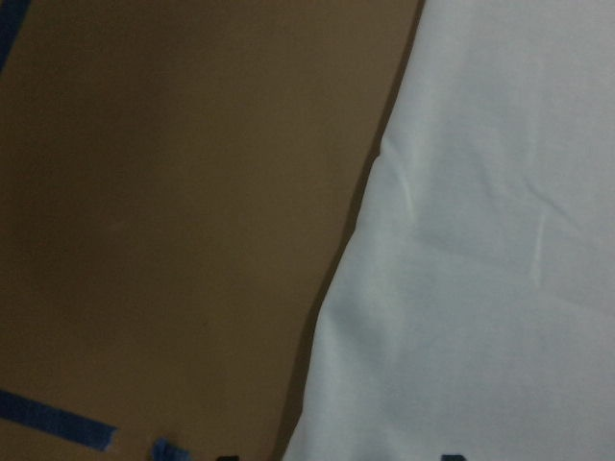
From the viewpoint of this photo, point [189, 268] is 17.4 centimetres away.
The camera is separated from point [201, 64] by 17.8 centimetres.
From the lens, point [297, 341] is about 17.6 centimetres away.
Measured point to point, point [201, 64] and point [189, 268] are 8.1 centimetres apart.
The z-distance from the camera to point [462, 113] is 18.4 centimetres.
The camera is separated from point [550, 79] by 18.7 centimetres.
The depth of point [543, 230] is 18.5 centimetres.
